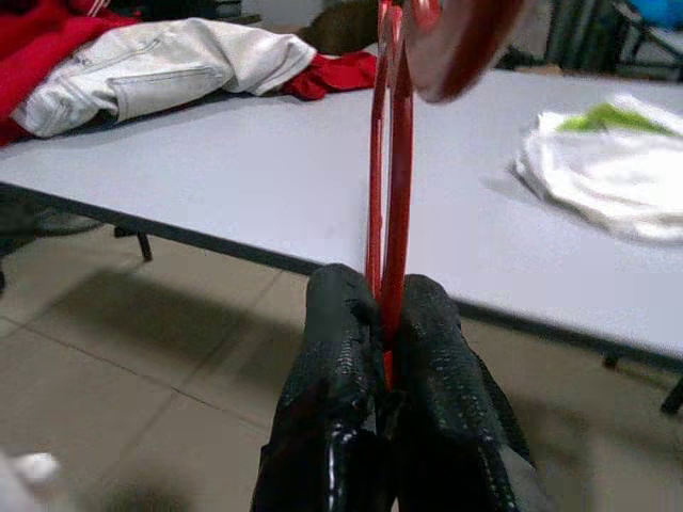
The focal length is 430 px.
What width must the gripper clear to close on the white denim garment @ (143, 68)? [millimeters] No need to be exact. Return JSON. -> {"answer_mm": 111}
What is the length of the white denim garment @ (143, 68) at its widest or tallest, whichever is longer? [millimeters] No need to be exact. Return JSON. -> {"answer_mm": 319}
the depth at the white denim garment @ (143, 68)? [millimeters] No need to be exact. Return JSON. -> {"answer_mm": 492}
